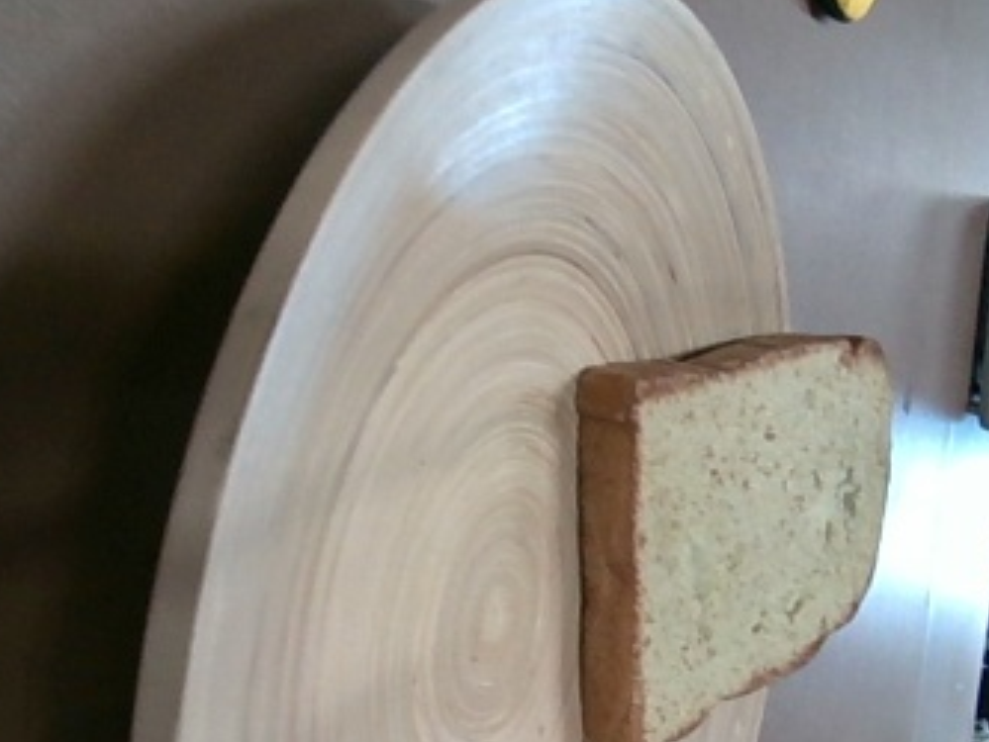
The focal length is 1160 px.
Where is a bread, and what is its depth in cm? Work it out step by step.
Location: (732, 467)
Edges: (733, 343), (736, 696)
Size in pixels = √((736 - 733)² + (696 - 343)²) = 353 px
True size ≈ 10.9 cm
Distance from the camera = focal length · true size / size in pixels = 1160 · 10.9 / 353 = 35.8 cm
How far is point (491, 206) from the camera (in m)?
0.240
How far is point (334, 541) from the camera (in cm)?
21.5
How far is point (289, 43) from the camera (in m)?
0.214
